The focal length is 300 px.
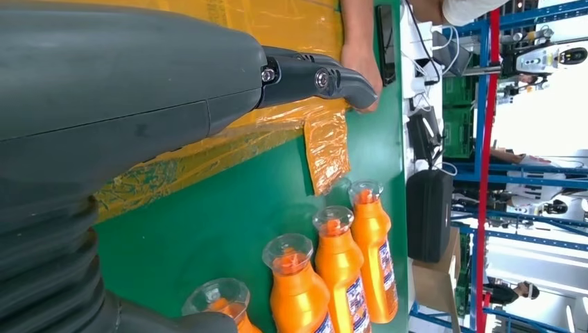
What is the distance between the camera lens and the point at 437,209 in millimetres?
764

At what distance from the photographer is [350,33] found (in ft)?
1.61

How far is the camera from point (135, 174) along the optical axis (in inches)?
10.08

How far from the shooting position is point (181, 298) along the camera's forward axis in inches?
11.56

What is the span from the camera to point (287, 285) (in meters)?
0.36

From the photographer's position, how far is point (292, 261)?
36.1 centimetres

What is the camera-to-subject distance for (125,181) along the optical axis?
9.83 inches
